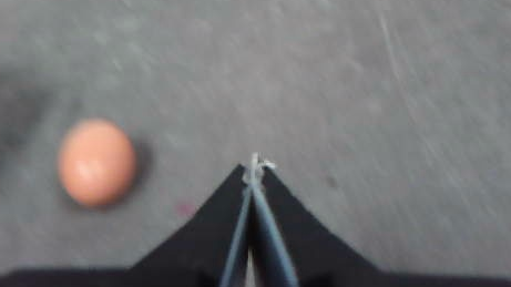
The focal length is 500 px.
width across the egg:
0.05 m
the egg distance to camera:
0.30 m
